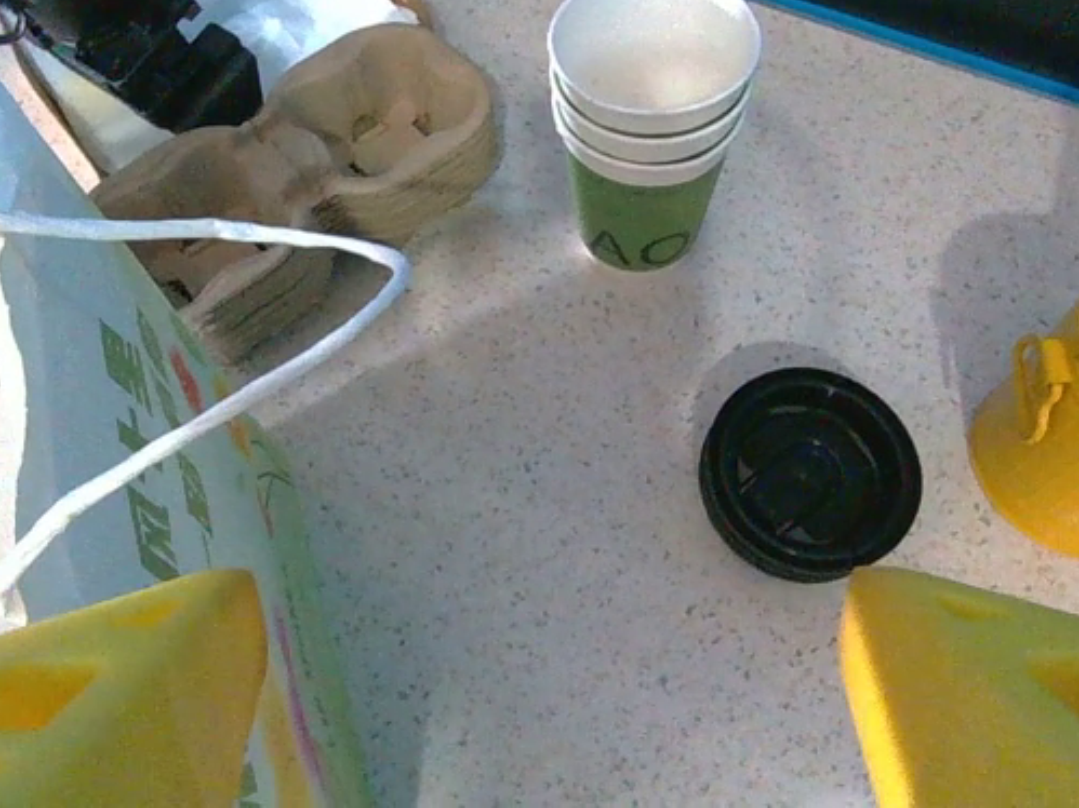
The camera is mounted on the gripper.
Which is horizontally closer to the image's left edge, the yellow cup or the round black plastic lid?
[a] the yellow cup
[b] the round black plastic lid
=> [b]
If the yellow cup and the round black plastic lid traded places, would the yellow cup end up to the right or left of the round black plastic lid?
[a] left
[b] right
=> [a]
